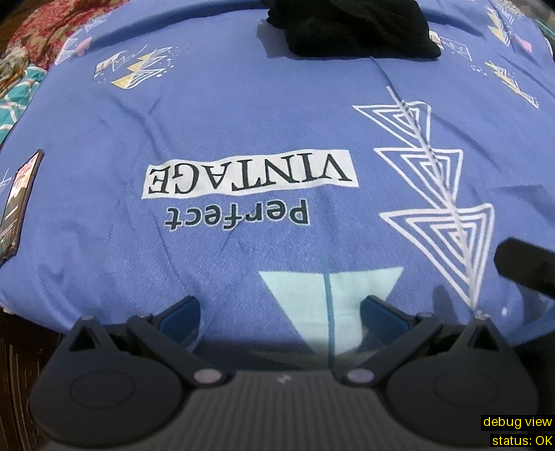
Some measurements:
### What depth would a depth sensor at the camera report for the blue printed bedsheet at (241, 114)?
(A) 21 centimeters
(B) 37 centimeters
(A)

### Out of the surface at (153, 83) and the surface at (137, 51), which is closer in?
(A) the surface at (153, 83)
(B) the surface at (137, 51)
(A)

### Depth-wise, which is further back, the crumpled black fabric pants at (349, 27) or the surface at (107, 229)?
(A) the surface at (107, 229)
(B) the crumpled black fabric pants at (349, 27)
(B)

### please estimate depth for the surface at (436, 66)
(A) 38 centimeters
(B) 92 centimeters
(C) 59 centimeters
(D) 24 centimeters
(D)

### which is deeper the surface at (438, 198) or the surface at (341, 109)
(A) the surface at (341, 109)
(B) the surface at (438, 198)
(A)

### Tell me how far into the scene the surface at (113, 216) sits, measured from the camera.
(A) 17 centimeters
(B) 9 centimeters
(A)

